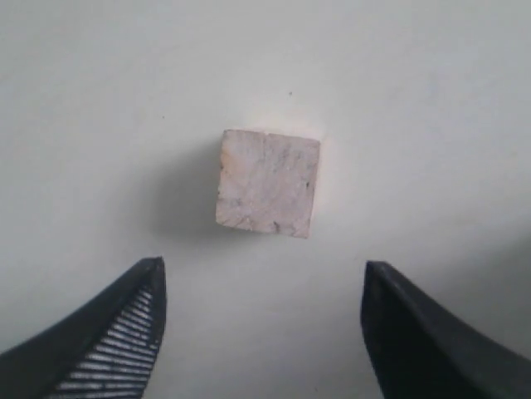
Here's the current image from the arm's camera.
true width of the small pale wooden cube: 1.4 inches.
